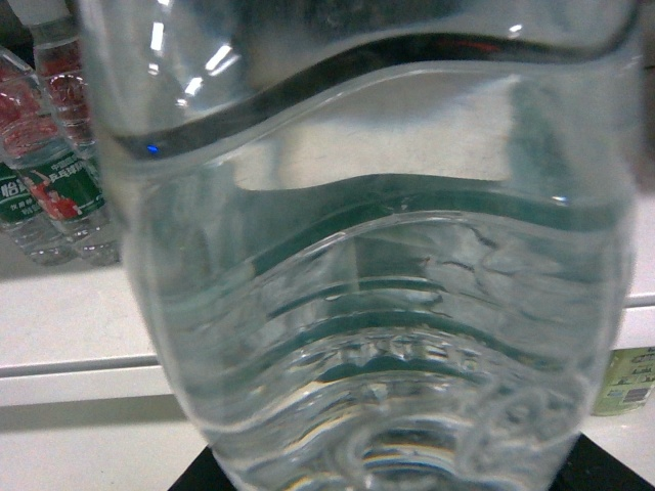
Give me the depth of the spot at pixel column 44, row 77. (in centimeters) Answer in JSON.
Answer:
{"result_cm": 29.9}
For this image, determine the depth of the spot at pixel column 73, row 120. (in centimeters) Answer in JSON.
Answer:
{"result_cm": 30.6}
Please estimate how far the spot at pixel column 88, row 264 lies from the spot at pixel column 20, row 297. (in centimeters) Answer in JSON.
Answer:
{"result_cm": 6.6}
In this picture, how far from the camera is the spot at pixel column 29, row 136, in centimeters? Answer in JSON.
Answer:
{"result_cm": 31.3}
